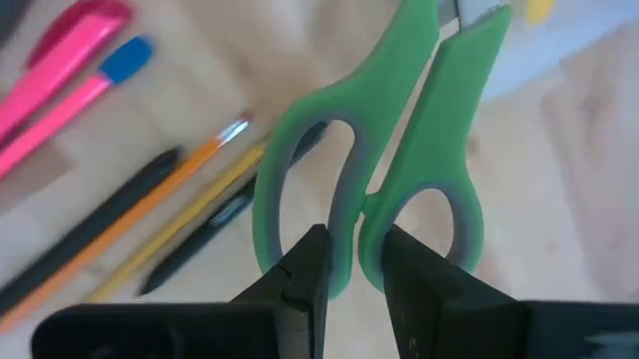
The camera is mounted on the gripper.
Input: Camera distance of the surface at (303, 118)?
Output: about 8.6 cm
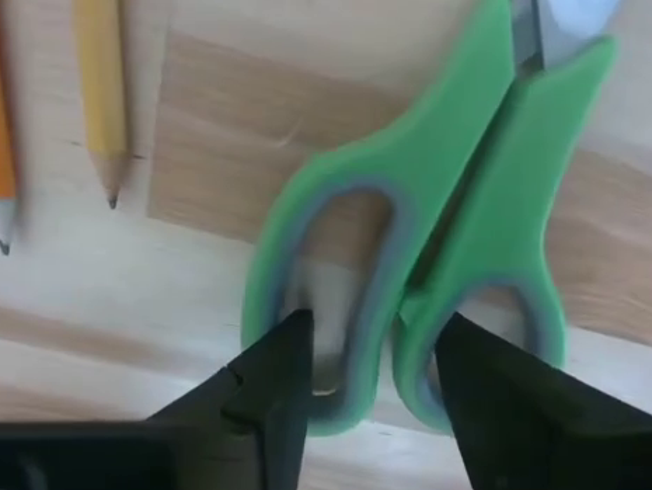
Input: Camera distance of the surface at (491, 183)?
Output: about 7.6 cm
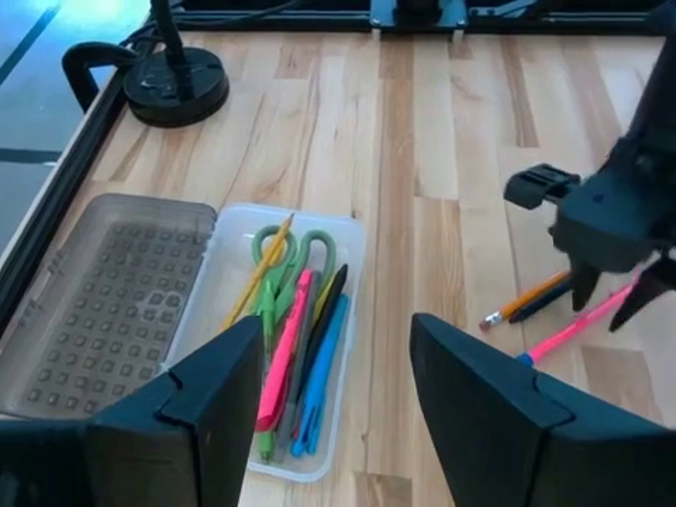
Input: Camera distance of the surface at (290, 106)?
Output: about 55.3 cm
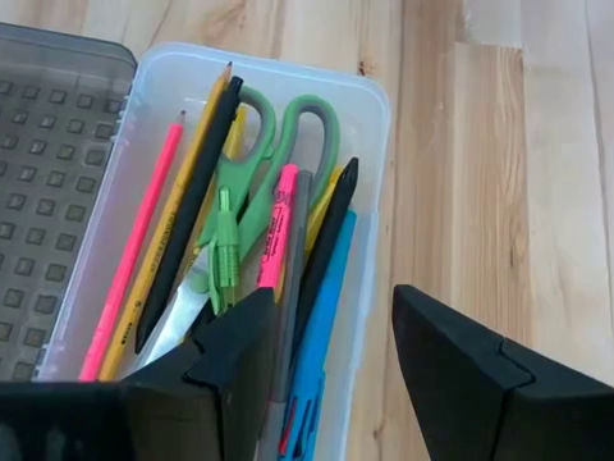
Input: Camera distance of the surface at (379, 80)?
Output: about 26.0 cm
